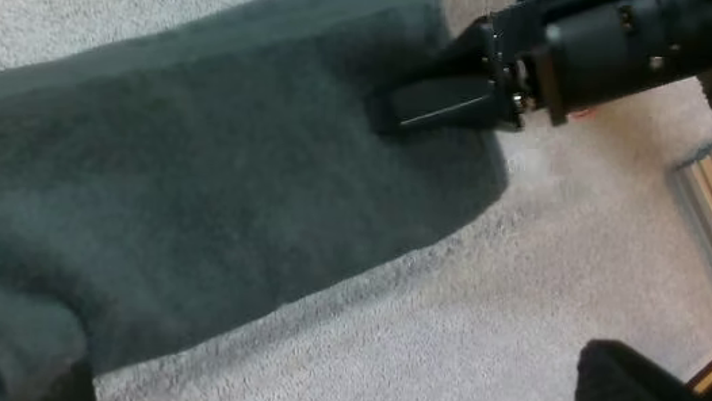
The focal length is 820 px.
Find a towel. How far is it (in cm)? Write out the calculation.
Position in the image: (194, 224)
Opposite edges: (138, 38), (224, 332)
Apparent span = √((224 - 138)² + (332 - 38)²) = 306 px
Actual span ≈ 14.4 cm
Depth = focal length · actual span / apparent span = 820 · 14.4 / 306 = 38.6 cm
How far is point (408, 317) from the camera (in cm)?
42.7
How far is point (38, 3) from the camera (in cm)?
37.2
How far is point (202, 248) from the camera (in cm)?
37.6
